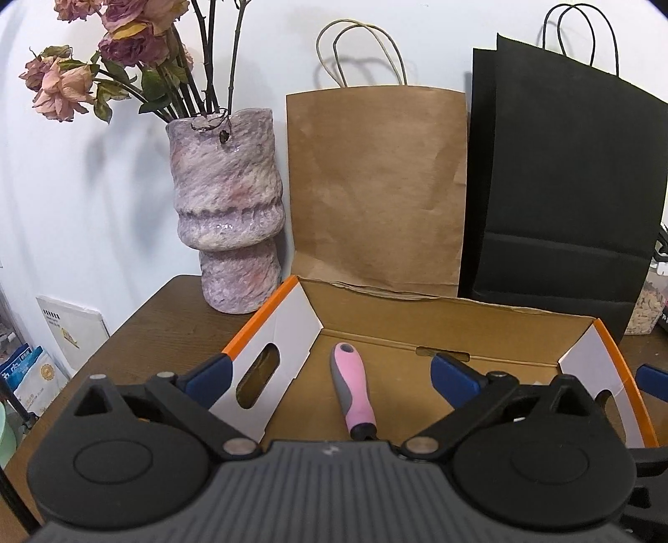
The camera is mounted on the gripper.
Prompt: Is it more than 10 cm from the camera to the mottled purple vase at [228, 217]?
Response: yep

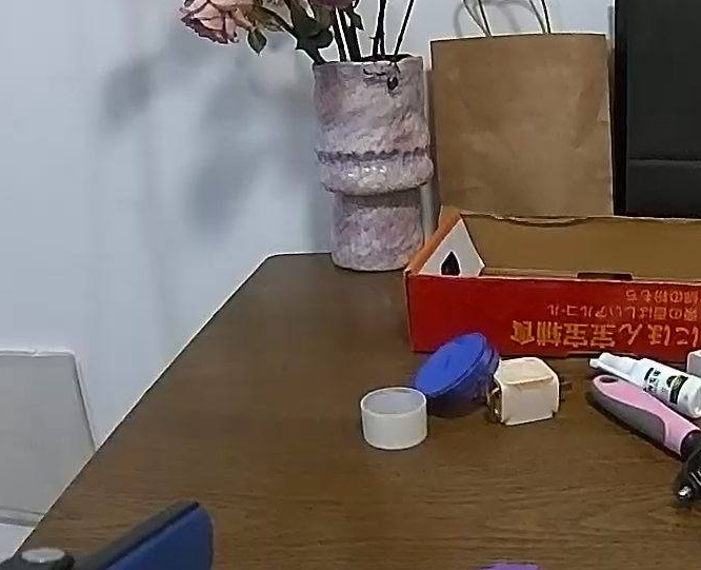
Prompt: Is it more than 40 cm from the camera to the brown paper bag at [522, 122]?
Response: yep

